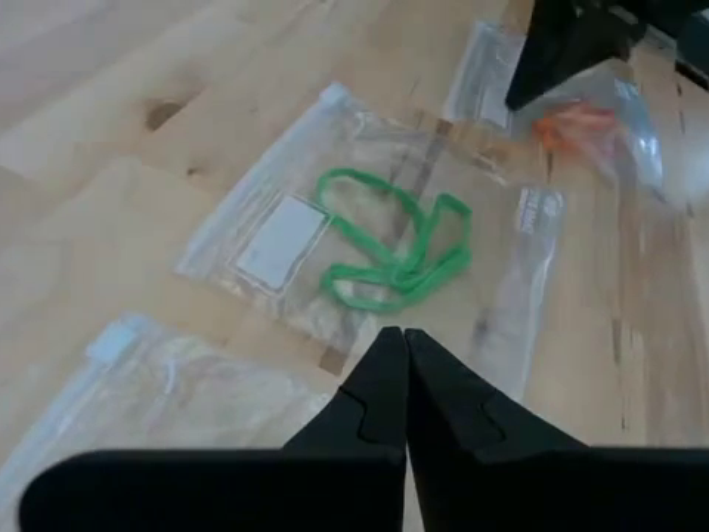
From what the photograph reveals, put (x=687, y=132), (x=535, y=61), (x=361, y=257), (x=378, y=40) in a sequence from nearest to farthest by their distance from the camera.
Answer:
(x=361, y=257), (x=535, y=61), (x=378, y=40), (x=687, y=132)

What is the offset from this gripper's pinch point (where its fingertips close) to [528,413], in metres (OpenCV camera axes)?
(0.013, 0.000, -0.044)

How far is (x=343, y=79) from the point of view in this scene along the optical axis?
30.6 centimetres

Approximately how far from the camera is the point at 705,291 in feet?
0.917

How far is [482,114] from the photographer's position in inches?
12.96

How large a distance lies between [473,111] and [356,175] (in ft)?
0.402

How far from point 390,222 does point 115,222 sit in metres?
0.124

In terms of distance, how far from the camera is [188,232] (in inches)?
7.93

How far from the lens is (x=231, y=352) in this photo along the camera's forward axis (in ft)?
0.570

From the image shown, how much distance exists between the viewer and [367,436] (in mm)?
60

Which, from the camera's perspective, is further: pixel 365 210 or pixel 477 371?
pixel 365 210

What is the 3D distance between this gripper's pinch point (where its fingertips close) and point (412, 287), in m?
0.110

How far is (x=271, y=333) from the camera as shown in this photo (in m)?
0.183

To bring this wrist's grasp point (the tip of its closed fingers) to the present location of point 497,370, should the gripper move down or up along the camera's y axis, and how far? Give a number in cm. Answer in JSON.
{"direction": "down", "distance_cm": 2.4}

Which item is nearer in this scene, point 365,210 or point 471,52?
point 365,210

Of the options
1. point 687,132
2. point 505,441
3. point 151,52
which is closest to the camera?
point 505,441

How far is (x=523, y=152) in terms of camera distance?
314 millimetres

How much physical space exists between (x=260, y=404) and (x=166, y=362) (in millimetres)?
36

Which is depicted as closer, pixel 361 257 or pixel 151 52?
pixel 361 257

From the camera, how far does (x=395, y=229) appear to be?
0.779 feet

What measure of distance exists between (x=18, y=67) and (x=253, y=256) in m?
0.154

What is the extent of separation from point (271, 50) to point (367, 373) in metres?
0.276

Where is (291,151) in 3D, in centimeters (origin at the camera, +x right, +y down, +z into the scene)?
(-3.3, -6.0, 25.2)

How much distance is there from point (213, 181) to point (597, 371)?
0.198 metres

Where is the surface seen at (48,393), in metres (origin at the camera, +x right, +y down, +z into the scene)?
(-0.096, 0.040, 0.148)

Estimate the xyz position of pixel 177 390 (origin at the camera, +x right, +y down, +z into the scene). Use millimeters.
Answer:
(-59, 42, 160)

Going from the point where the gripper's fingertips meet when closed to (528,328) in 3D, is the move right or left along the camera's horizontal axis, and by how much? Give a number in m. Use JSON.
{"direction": "right", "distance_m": 0.070}
